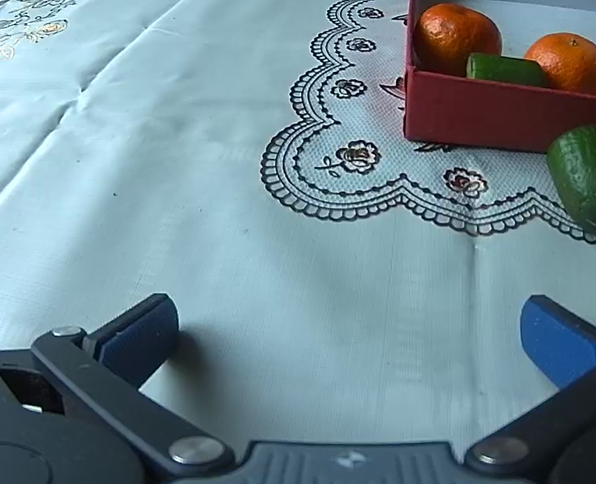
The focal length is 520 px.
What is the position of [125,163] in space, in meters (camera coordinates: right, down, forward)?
(-0.077, -0.033, 0.219)

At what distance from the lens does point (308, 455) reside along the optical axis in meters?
0.065

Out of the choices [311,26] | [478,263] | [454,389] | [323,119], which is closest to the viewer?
[454,389]

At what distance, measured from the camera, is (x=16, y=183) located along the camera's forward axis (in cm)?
21.5

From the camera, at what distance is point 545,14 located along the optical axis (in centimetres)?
30.2

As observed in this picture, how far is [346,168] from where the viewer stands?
0.209m

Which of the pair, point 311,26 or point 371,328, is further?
point 311,26

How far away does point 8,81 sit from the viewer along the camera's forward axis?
28.7 cm

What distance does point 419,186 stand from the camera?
0.650 ft

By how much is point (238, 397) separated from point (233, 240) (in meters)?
0.061

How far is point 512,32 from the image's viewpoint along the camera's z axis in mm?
283

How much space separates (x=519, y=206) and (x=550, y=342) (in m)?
0.082

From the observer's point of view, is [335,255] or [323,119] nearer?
[335,255]

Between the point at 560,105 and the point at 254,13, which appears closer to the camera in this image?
the point at 560,105

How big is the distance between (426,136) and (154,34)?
19.9 centimetres

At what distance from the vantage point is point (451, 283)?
165mm

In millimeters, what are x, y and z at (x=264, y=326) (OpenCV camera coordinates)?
(-10, 26, 159)

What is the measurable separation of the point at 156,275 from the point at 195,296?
0.017 m

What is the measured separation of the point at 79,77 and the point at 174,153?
0.112 metres

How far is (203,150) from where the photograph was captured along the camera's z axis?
0.223m

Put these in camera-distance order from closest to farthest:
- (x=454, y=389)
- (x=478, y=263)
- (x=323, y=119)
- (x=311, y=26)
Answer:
(x=454, y=389), (x=478, y=263), (x=323, y=119), (x=311, y=26)

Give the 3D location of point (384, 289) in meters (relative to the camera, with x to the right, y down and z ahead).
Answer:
(0.028, 0.016, 0.166)

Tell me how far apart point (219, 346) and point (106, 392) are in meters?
0.075
